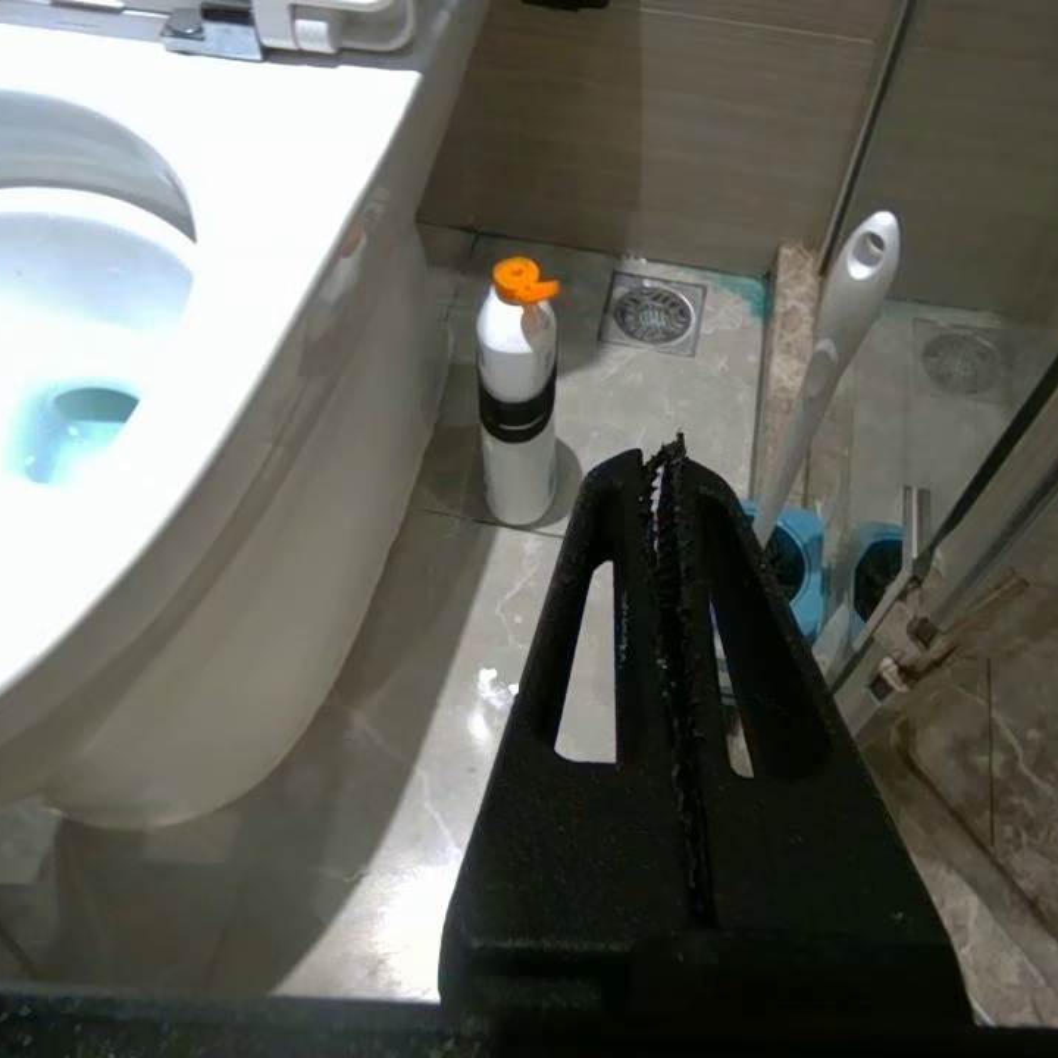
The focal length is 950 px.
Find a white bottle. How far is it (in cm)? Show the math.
Position in the image: (517, 340)
Edges: (481, 390), (554, 391)
Size in the image = sqrt((554 - 481)**2 + (391 - 390)**2) = 73 px
Real size ~ 5.4 cm
Distance = focal length * real size / size in the image = 950 * 5.4 / 73 = 70.3 cm
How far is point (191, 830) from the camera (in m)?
0.701
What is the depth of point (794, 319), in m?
0.913
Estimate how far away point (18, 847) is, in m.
0.692
